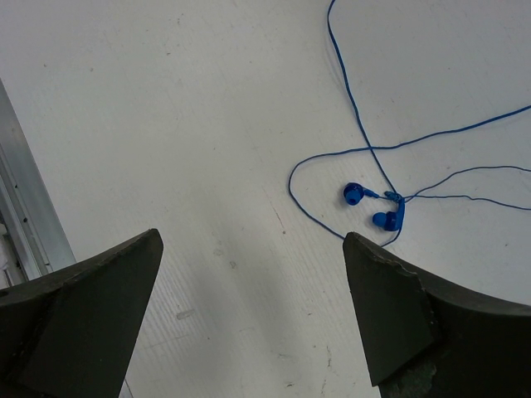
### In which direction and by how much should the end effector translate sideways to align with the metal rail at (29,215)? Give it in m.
0.177 to the left

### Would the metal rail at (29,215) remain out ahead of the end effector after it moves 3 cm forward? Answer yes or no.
yes

